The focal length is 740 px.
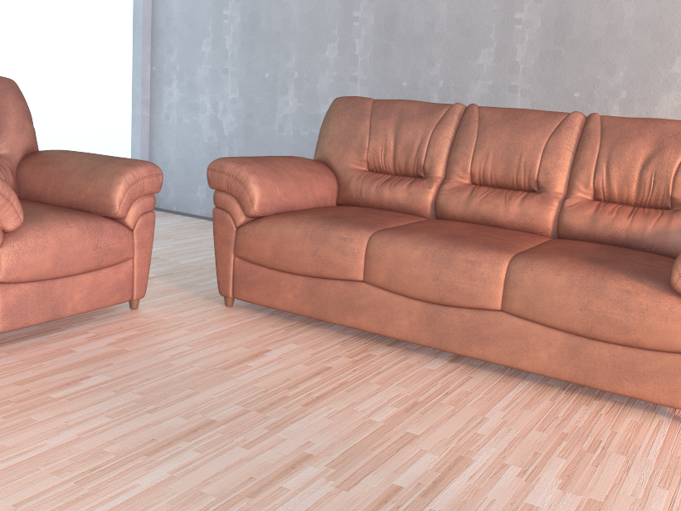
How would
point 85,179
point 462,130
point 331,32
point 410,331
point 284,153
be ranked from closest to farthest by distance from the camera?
point 410,331 < point 85,179 < point 462,130 < point 331,32 < point 284,153

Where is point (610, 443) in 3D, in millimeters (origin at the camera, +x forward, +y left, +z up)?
(2159, -801, -557)

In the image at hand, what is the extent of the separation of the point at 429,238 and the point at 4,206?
148 cm

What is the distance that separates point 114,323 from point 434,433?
1.42 meters

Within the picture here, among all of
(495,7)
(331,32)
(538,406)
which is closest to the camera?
(538,406)

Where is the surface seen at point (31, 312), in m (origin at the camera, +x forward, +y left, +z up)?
(2.63, 1.10, -0.20)

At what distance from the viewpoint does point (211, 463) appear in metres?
1.86

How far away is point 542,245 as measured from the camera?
9.27 ft

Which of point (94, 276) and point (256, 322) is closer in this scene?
point (94, 276)

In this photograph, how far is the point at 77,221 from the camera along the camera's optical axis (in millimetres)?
2768

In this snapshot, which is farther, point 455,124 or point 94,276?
point 455,124

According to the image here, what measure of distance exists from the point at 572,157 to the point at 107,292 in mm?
2001

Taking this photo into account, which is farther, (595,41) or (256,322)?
(595,41)

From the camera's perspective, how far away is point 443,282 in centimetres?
266

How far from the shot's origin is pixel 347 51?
15.5 feet

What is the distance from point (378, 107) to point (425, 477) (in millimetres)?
2181

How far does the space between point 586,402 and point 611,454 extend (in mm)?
386

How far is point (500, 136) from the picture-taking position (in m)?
3.25

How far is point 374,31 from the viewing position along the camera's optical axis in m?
4.61

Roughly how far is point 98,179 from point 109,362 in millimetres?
826

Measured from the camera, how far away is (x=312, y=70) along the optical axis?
192 inches

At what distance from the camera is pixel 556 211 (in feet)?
10.1

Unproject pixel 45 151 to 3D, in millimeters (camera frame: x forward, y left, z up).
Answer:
(3285, 1308, 461)
